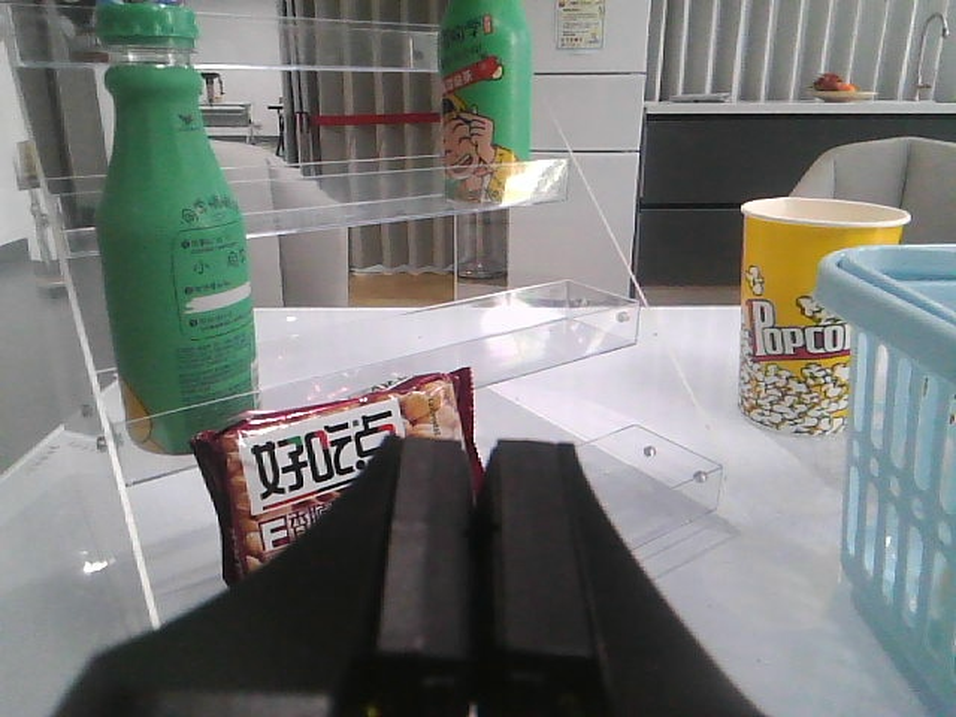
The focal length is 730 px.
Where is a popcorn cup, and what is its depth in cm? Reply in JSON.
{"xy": [795, 344], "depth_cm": 57.3}
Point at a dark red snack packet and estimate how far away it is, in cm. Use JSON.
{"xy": [277, 466], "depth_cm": 32.9}
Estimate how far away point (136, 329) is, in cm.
33.8
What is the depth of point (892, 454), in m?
0.348
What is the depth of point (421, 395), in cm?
37.5
